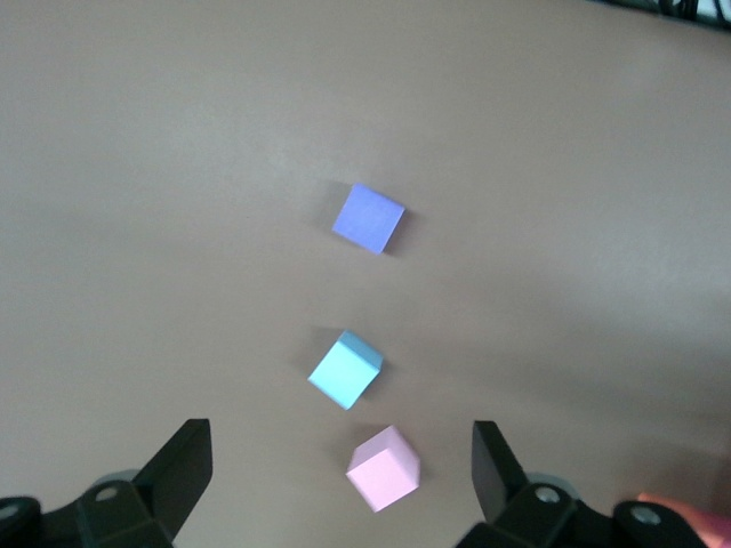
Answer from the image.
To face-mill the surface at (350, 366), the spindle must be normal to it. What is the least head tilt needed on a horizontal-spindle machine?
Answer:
Approximately 88°.
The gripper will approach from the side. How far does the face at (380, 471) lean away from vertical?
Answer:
Approximately 89°.
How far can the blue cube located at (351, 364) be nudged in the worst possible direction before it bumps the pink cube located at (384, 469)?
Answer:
Approximately 6.2 centimetres.
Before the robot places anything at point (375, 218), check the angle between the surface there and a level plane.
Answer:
Approximately 1°.
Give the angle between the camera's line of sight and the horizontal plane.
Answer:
Approximately 81°.
